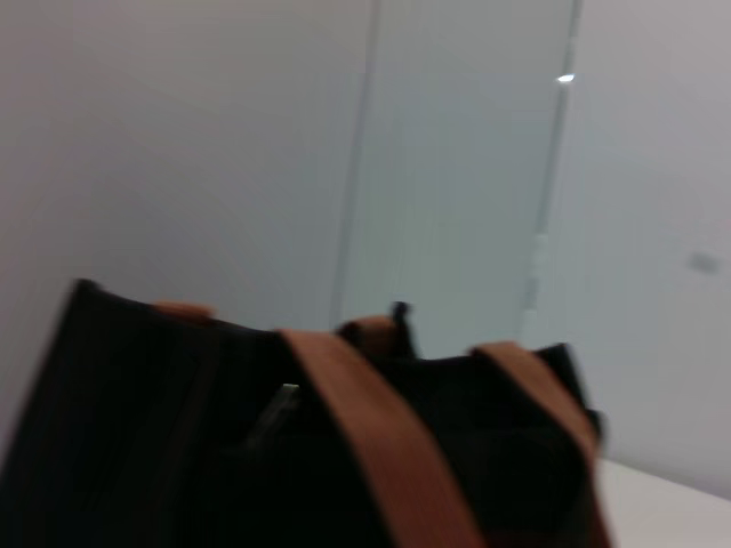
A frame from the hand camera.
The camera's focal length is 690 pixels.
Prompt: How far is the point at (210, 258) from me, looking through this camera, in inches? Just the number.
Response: 20.3

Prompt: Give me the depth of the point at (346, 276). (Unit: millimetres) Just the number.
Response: 635

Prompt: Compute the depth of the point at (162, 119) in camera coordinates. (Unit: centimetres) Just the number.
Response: 46.7

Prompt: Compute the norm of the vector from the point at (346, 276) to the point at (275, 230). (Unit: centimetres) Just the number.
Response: 10.1

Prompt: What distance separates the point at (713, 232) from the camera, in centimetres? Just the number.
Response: 82.4

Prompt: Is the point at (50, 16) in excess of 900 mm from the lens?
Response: no

